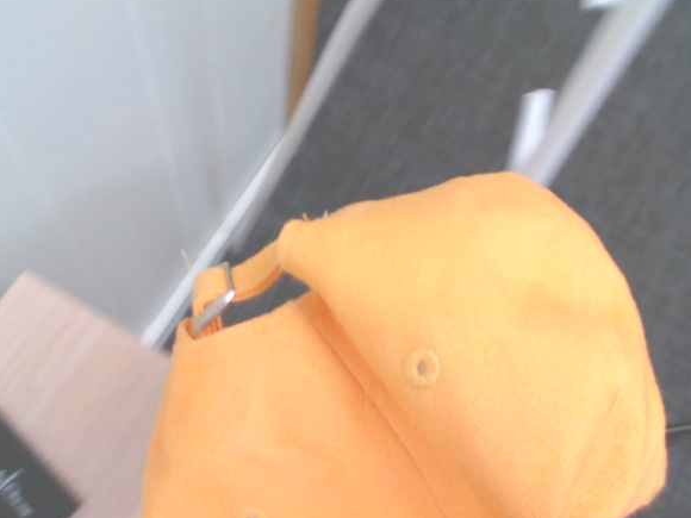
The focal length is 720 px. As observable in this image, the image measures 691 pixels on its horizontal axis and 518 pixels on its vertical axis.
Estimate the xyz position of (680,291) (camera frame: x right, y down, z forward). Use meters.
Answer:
(0.657, 0.063, 1.414)

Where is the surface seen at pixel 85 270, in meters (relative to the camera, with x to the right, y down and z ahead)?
(-0.284, 0.013, 0.800)

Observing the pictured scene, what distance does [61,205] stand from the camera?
67.5 cm

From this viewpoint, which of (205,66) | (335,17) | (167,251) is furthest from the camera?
(335,17)

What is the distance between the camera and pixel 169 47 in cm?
70.0

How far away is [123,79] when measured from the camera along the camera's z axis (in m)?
0.655

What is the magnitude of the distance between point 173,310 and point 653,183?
97.3 centimetres

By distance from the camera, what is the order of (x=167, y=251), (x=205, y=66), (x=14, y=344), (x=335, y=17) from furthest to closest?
(x=335, y=17) → (x=167, y=251) → (x=205, y=66) → (x=14, y=344)

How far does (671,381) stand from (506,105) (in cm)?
63.1

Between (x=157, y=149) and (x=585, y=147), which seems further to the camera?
(x=585, y=147)

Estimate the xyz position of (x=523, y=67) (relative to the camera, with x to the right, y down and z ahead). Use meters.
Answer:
(0.375, -0.405, 1.518)

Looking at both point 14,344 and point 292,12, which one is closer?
point 14,344

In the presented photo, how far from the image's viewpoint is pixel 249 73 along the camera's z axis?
0.925m

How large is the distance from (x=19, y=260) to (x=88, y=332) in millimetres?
152

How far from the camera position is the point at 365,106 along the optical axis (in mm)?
1448

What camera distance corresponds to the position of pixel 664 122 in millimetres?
1496

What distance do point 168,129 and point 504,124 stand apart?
867 mm

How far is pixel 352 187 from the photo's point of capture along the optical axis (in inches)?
54.86

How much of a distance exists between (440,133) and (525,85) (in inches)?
8.84

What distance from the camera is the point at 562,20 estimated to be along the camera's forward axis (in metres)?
1.558

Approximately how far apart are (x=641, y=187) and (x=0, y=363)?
1271mm

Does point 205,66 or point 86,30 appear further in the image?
point 205,66

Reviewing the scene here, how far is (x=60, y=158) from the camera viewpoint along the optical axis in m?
0.632
